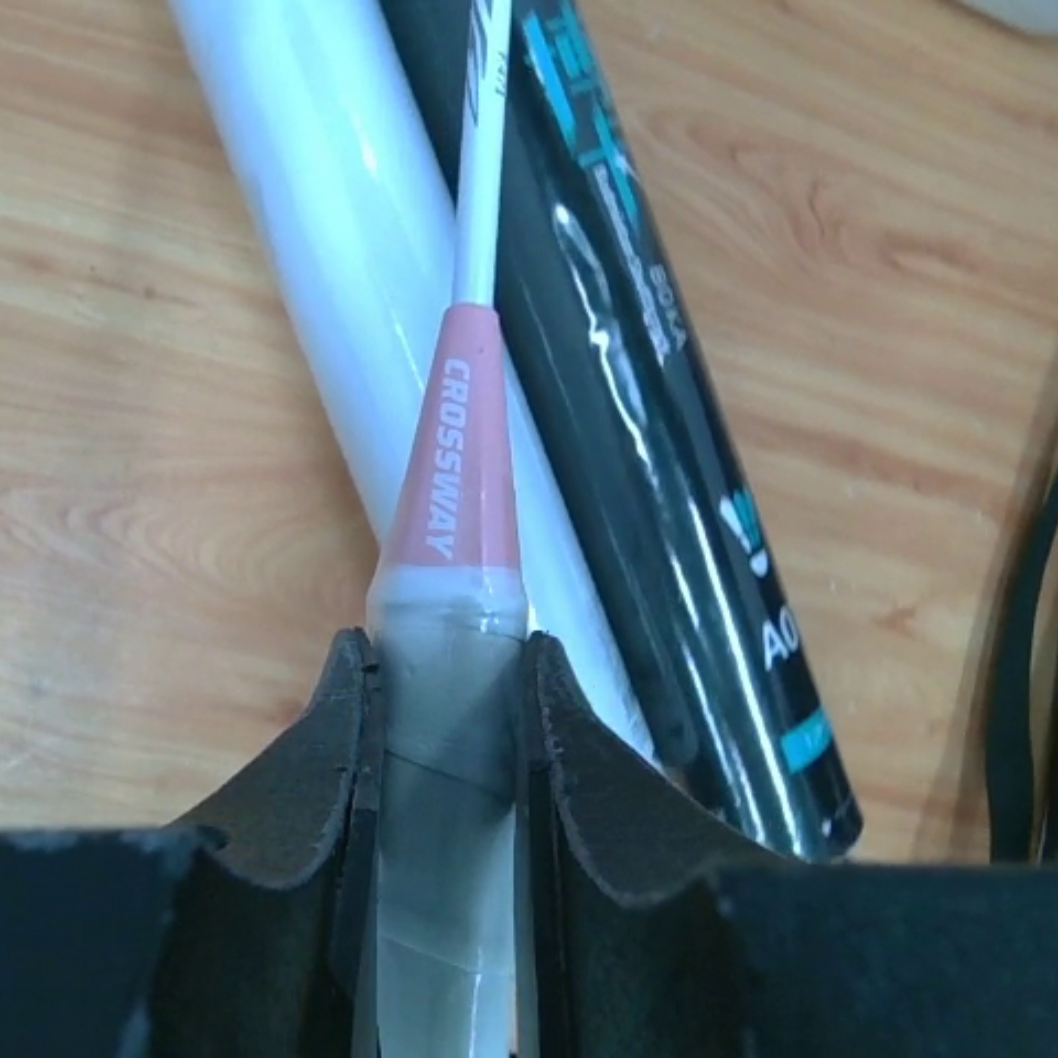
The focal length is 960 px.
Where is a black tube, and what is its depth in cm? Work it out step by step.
Location: (598, 329)
Edge pixels: (557, 471), (719, 413)
Size in pixels = sqrt((719 - 557)^2 + (471 - 413)^2) = 172 px
Actual size ≈ 5.9 cm
Distance = focal length * actual size / size in pixels = 960 * 5.9 / 172 = 32.9 cm
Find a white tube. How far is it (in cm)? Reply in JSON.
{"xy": [298, 71], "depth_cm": 28.6}
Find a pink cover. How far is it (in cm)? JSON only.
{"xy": [455, 516], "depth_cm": 13.4}
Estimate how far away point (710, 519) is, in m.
0.321
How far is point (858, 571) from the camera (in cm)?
41.2
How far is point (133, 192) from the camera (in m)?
0.331
